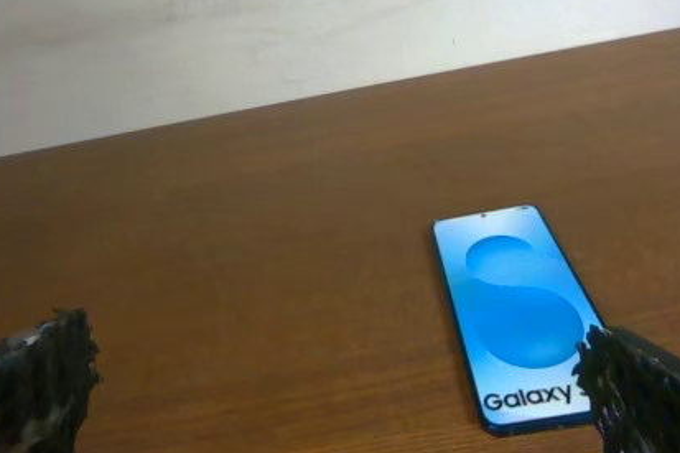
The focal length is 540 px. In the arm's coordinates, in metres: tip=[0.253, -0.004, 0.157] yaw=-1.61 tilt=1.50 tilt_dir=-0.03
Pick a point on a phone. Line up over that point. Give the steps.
Phone: pixel (524, 313)
Going straight down, the gripper lands: below the picture
Gap right in the picture ≈ 0.069 m
Gap up in the picture ≈ 0.151 m
Picture right, in the arm's axes = (cos(yaw), sin(yaw)) = (cos(-1.61), sin(-1.61)) = (-0.039, -0.999)
Picture up, in the arm's axes = (-sin(yaw), cos(yaw)) = (0.999, -0.039)
Move = gap right × picture right + gap up × picture up = 0.069 × (-0.039, -0.999) + 0.151 × (0.999, -0.039) = (0.148, -0.075) m
Target = tip + move = (0.253, -0.004) + (0.148, -0.075) = (0.401, -0.079) m
Length of the move = √(0.148² + (-0.075)²) = 0.166 m
Lined up to begin with (within 0.02 m)? 0.166 ≥ 0.02, so no
